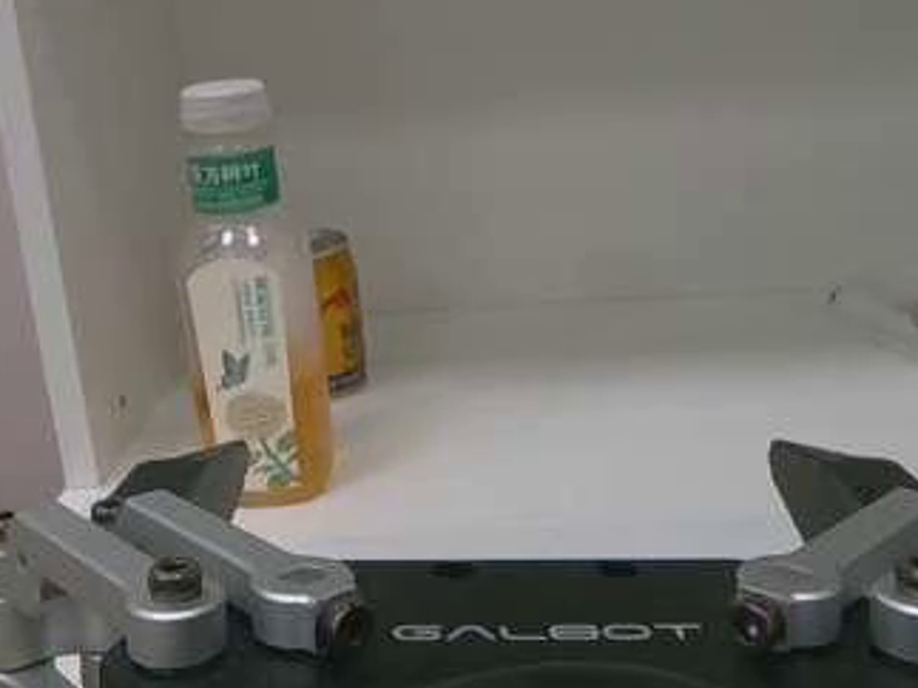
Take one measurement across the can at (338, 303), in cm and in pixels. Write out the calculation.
Physical span: about 9.5 cm
Endpoints: (329, 227), (350, 388)
Span in pixels = sqrt((350 - 329)^2 + (388 - 227)^2) = 162 px
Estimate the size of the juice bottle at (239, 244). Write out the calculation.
Physical span: about 20.1 cm
Endpoints: (217, 84), (276, 500)
Span in pixels = sqrt((276 - 217)^2 + (500 - 84)^2) = 420 px
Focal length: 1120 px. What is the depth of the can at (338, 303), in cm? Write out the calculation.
Depth = focal length * physical span / span in pixels = 1120 * 9.5 / 162 = 65.7 cm
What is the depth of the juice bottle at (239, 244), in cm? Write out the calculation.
Depth = focal length * physical span / span in pixels = 1120 * 20.1 / 420 = 53.6 cm
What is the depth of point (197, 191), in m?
0.520
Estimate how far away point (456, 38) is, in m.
0.741
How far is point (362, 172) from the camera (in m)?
0.767
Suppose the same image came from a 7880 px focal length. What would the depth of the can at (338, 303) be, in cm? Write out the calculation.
Depth = focal length * physical span / span in pixels = 7880 * 9.5 / 162 = 462.1 cm
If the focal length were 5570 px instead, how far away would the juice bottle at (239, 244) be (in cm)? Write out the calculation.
Depth = focal length * physical span / span in pixels = 5570 * 20.1 / 420 = 266.6 cm
